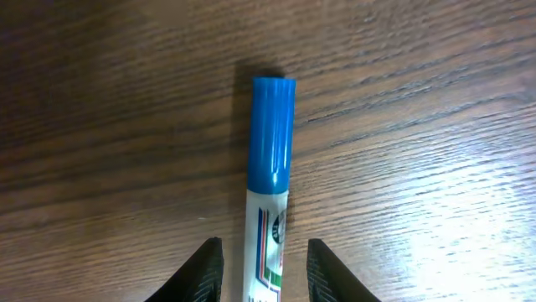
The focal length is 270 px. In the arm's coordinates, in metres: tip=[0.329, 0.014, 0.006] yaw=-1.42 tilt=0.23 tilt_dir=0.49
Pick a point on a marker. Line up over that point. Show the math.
Marker: at (274, 89)
Where the gripper would land: (265, 247)
Offset right in the image ≈ 0.002 m
Offset up in the image ≈ 0.054 m
Image right, in the arm's axes = (cos(yaw), sin(yaw)) = (cos(-1.42), sin(-1.42)) = (0.150, -0.989)
Image up, in the arm's axes = (-sin(yaw), cos(yaw)) = (0.989, 0.150)
Move = offset right × image right + offset up × image up = 0.002 × (0.150, -0.989) + 0.054 × (0.989, 0.150) = (0.054, 0.006) m
Target = tip + move = (0.329, 0.014) + (0.054, 0.006) = (0.383, 0.020) m
Distance to move = √(0.054² + 0.006²) = 0.054 m
Lined up before the move (within 0.02 m)? 0.054 ≥ 0.02, so no
